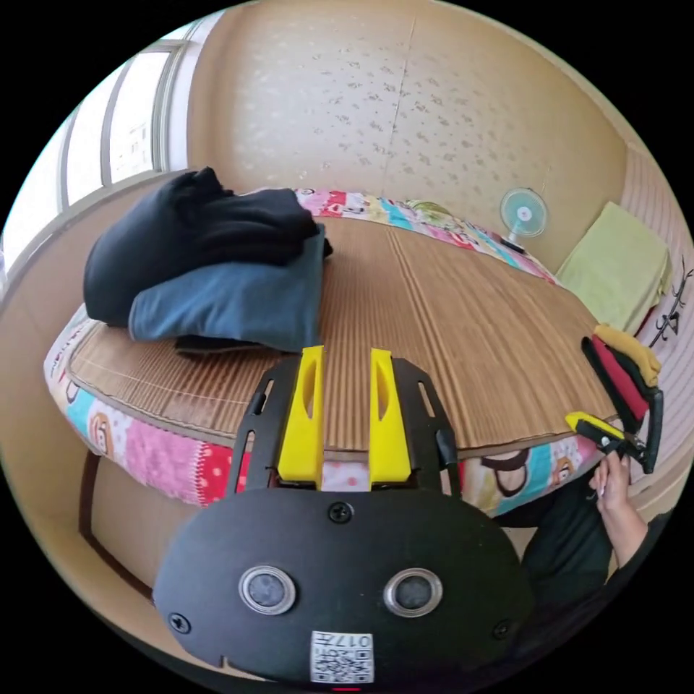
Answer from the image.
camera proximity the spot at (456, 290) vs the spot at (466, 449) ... the spot at (466, 449)
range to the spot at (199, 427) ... 21.5 centimeters
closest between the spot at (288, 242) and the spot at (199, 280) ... the spot at (199, 280)
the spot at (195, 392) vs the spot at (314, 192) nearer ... the spot at (195, 392)
